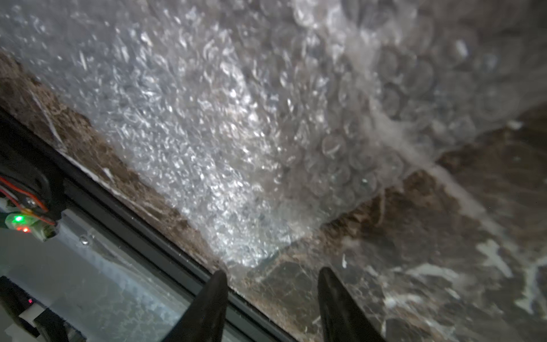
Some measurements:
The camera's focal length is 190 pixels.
Query: How close are the fingertips to the black rail at 138,225, distance-wise? (in m)
Result: about 0.12 m
